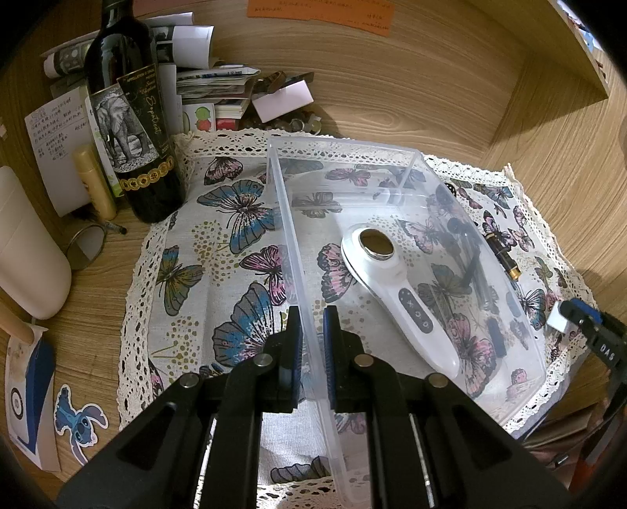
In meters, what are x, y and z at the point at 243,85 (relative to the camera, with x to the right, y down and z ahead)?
(-0.073, -0.177, 0.201)

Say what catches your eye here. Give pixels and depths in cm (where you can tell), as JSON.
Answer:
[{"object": "white container", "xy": [24, 251]}, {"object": "butterfly cloth", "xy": [220, 243], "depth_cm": 20.9}, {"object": "dark wine bottle", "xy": [129, 118], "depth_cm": 13.0}, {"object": "clear plastic bin", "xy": [290, 219]}, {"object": "yellow tube", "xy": [94, 180]}]

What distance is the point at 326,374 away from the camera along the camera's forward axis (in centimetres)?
9.1

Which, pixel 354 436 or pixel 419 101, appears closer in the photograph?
pixel 354 436

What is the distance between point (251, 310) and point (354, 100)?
0.349 meters

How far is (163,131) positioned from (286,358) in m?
0.220

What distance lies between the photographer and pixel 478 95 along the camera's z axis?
31.0cm

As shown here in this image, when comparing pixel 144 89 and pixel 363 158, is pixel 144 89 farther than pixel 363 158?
No

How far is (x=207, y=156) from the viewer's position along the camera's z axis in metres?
0.250

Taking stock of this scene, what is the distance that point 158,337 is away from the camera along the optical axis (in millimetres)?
146

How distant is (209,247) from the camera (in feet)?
0.670

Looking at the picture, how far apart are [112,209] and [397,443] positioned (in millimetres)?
328

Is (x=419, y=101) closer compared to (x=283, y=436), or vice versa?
(x=283, y=436)

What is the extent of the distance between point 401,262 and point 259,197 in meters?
0.159

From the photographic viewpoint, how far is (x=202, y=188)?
9.76 inches

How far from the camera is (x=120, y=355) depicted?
0.134 metres

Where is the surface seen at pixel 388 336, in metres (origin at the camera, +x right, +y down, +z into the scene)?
(0.061, 0.067, 0.179)

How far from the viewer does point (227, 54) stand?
23.7 centimetres
